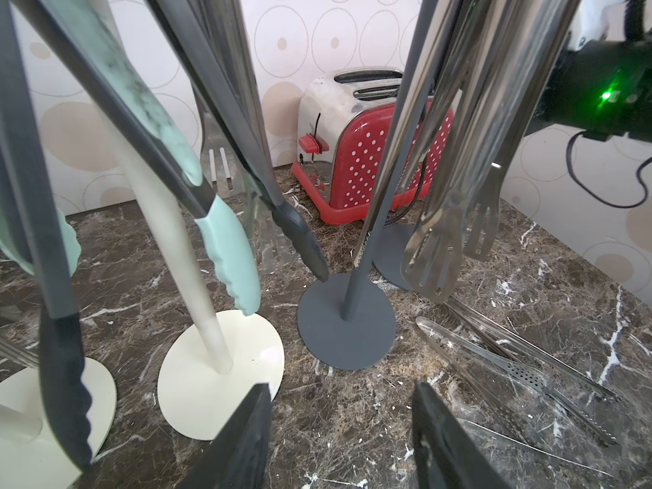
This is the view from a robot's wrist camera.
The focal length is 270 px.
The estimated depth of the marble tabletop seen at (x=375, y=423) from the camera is 306 mm.
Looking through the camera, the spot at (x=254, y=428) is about 80 mm away.
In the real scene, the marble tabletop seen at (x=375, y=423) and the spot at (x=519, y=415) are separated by 179 mm, point to point.
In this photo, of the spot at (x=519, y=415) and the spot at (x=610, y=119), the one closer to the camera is the spot at (x=610, y=119).
